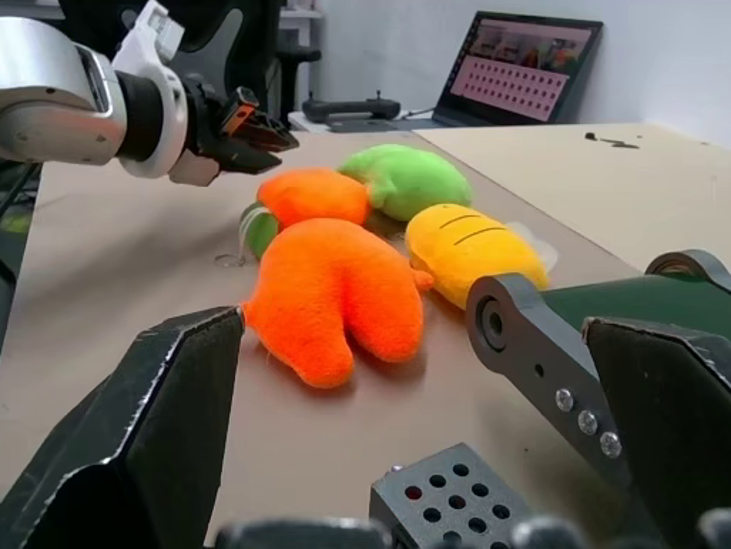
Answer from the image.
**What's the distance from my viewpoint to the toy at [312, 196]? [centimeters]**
Roughly 38.6 cm.

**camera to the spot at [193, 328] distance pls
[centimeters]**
Roughly 8.0 cm.

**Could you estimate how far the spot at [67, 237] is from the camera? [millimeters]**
Roughly 393 mm.

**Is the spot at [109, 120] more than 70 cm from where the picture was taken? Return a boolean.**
False

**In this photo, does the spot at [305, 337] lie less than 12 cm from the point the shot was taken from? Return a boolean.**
False

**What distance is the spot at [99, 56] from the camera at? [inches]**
Roughly 12.4 in.

